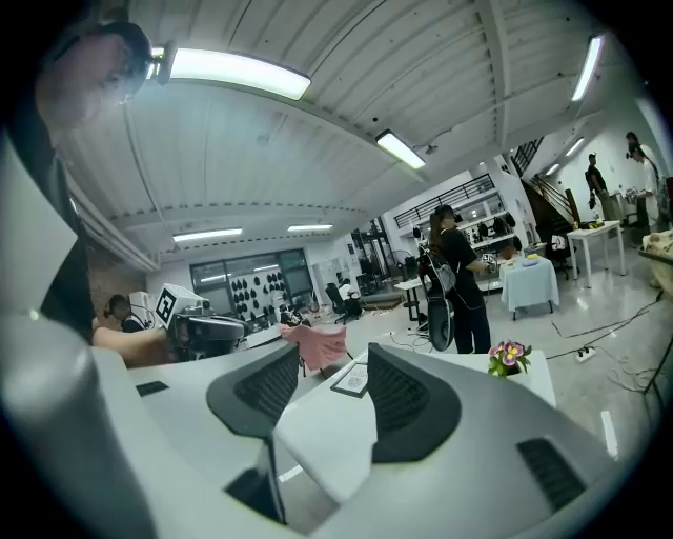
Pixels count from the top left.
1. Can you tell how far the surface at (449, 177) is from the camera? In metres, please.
3.02
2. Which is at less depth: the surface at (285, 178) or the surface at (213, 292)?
surface at (285, 178)
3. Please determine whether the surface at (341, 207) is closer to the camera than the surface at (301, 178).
No
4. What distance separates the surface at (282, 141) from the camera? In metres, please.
1.56
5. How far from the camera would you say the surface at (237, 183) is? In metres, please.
1.98
